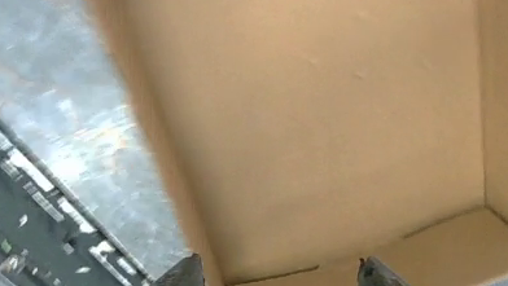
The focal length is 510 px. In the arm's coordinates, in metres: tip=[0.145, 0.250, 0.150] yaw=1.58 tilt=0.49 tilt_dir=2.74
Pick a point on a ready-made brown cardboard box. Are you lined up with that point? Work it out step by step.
Ready-made brown cardboard box: at (449, 88)
Going straight down, the gripper lands at: (227, 134)
Gap right in the picture ≈ 0.127 m
Gap up in the picture ≈ 0.019 m
Picture right, in the arm's axes = (cos(yaw), sin(yaw)) = (cos(1.58), sin(1.58)) = (-0.009, 1.000)
Picture up, in the arm's axes = (-sin(yaw), cos(yaw)) = (-1.000, -0.009)
Move = gap right × picture right + gap up × picture up = 0.127 × (-0.009, 1.000) + 0.019 × (-1.000, -0.009) = (-0.020, 0.127) m
New position = tip + move = (0.145, 0.250) + (-0.020, 0.127) = (0.125, 0.377) m
Length of the move = √((-0.020)² + 0.127²) = 0.129 m
Lined up (within 0.02 m)? 0.129 ≥ 0.02, so no
